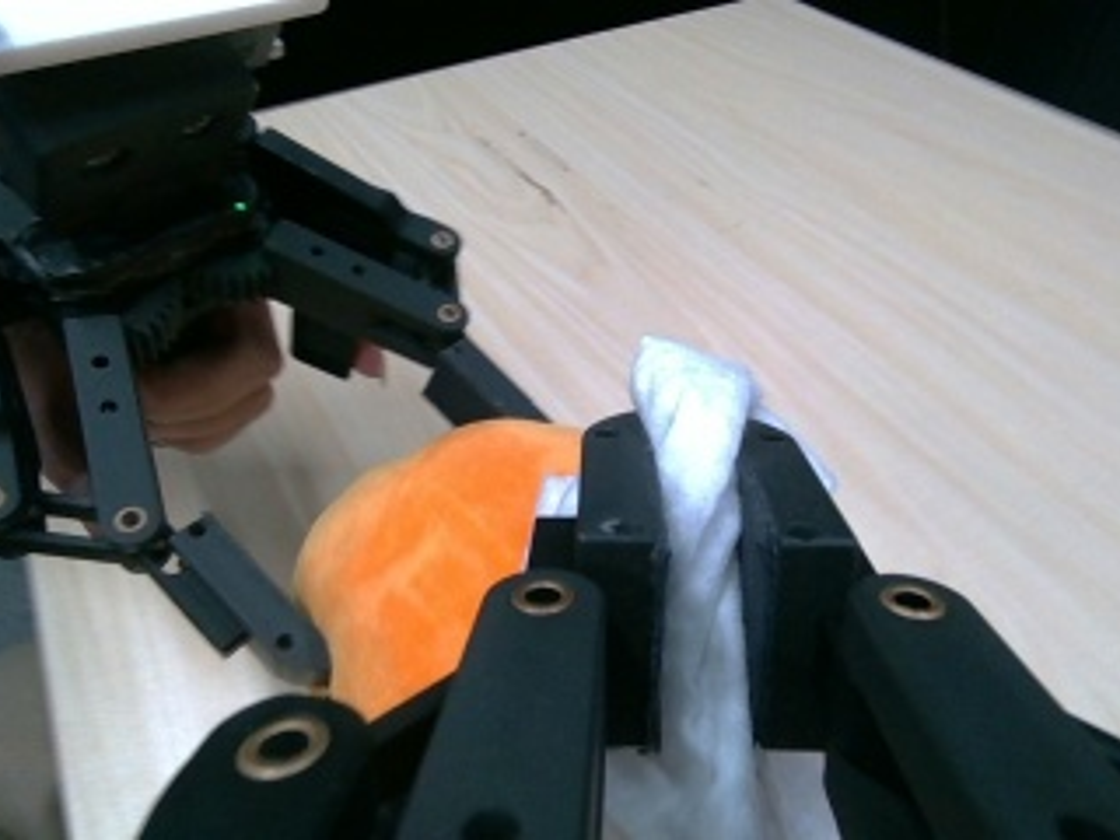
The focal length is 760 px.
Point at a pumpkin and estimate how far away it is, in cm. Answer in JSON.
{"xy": [421, 533], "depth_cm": 11.6}
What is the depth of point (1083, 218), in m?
0.40
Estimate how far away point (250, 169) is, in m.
0.18
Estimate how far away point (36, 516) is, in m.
0.14
